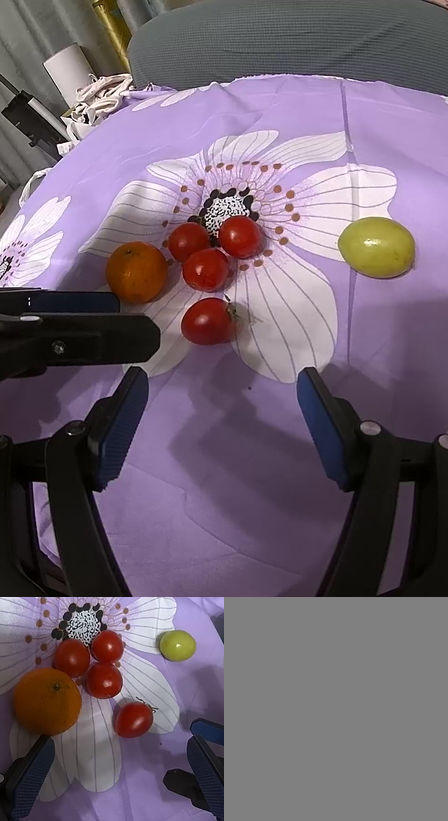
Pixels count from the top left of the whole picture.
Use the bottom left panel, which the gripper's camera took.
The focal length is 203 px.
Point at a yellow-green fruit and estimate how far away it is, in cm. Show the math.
Pixel: (176, 645)
Opposite edges: (177, 629), (177, 662)
Apparent size = 662 - 629 = 33 px
Real size ≈ 3.5 cm
Depth = focal length × real size / apparent size = 203 × 3.5 / 33 = 21.5 cm
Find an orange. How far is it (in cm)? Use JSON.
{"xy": [47, 700], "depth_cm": 10.4}
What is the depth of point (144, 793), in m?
0.142
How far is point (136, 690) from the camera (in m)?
0.184
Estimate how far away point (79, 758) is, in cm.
13.1
